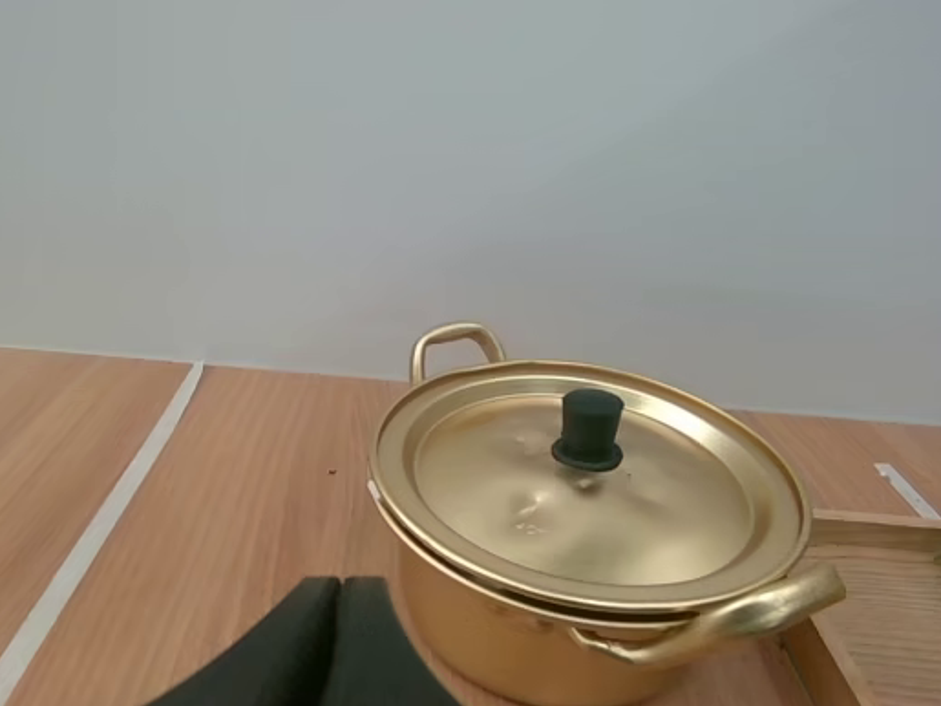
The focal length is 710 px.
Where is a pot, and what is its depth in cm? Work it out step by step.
Position in the image: (556, 631)
Edge pixels: (370, 472), (812, 613)
Apparent span = √((812 − 370)² + (613 − 472)²) = 464 px
Actual span ≈ 15.2 cm
Distance = focal length × actual span ÷ apparent span = 710 × 15.2 ÷ 464 = 23.3 cm
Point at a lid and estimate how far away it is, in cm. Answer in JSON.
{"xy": [647, 525], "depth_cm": 25.4}
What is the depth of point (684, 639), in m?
0.214
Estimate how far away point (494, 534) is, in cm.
25.1
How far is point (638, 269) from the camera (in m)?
0.451
